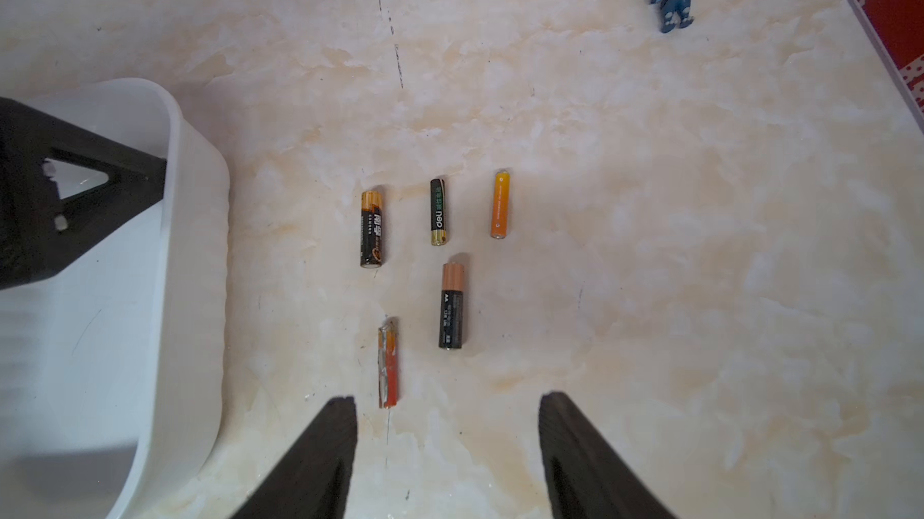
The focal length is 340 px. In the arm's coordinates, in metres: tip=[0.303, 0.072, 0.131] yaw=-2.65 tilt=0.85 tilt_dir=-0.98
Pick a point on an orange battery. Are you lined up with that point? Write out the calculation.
Orange battery: pixel (502, 179)
Going straight down, the gripper lands at: (465, 398)
Error right in the picture: about 0.028 m
Error up in the picture: about 0.130 m
Picture right, in the arm's axes = (cos(yaw), sin(yaw)) = (cos(-2.65), sin(-2.65)) = (-0.882, -0.472)
Picture up, in the arm's axes = (-sin(yaw), cos(yaw)) = (0.472, -0.882)
Move = error right * picture right + error up * picture up = 0.028 * (-0.882, -0.472) + 0.130 * (0.472, -0.882) = (0.037, -0.128) m
Goal = tip + move = (0.303, 0.072) + (0.037, -0.128) = (0.340, -0.056) m
Length of the move = sqrt(0.037^2 + (-0.128)^2) = 0.133 m
Lined up (within 0.02 m)? 0.133 >= 0.02, so no
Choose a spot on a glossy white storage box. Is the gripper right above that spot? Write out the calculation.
Glossy white storage box: pixel (87, 353)
Going straight down, the gripper lands at: (465, 398)
Error right in the picture: about -0.260 m
Error up in the picture: about 0.021 m
Picture right, in the arm's axes = (cos(yaw), sin(yaw)) = (cos(-2.65), sin(-2.65)) = (-0.882, -0.472)
Picture up, in the arm's axes = (-sin(yaw), cos(yaw)) = (0.472, -0.882)
Move = error right * picture right + error up * picture up = -0.260 * (-0.882, -0.472) + 0.021 * (0.472, -0.882) = (0.239, 0.104) m
Goal = tip + move = (0.303, 0.072) + (0.239, 0.104) = (0.542, 0.176) m
Length of the move = sqrt(0.239^2 + 0.104^2) = 0.261 m
Lined up (within 0.02 m)? 0.261 >= 0.02, so no
